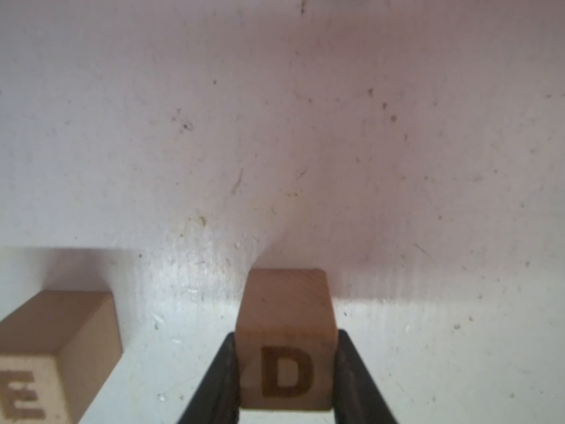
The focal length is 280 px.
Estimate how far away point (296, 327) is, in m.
0.082
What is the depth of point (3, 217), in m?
0.104
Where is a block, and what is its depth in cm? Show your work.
Position in the image: (284, 335)
Edge pixels: (235, 339), (336, 340)
Apparent size = sqrt((336 - 235)^2 + (340 - 339)^2) = 101 px
True size ≈ 2.9 cm
Depth = focal length * true size / apparent size = 280 * 2.9 / 101 = 8.0 cm
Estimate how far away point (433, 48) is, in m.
0.089
